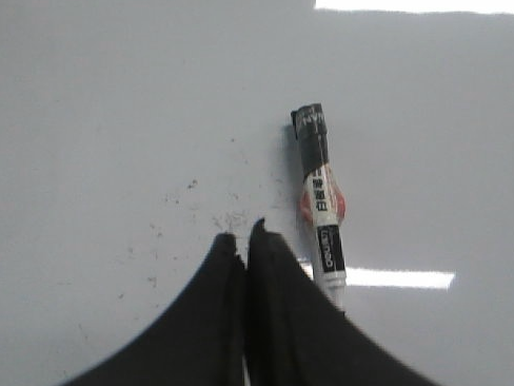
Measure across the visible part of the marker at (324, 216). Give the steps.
Actual span ~ 13.2 cm
Endpoints: (302, 107), (343, 308)
Span in the image = sqrt((343 - 302)**2 + (308 - 107)**2) = 205 px
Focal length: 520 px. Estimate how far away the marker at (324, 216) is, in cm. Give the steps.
Distance = focal length * actual span / span in the image = 520 * 13.2 / 205 = 33.5 cm
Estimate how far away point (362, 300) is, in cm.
33.5
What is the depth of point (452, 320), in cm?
33.3
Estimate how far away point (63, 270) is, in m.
0.34
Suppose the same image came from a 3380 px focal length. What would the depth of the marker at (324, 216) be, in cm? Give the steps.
Distance = focal length * actual span / span in the image = 3380 * 13.2 / 205 = 217.6 cm
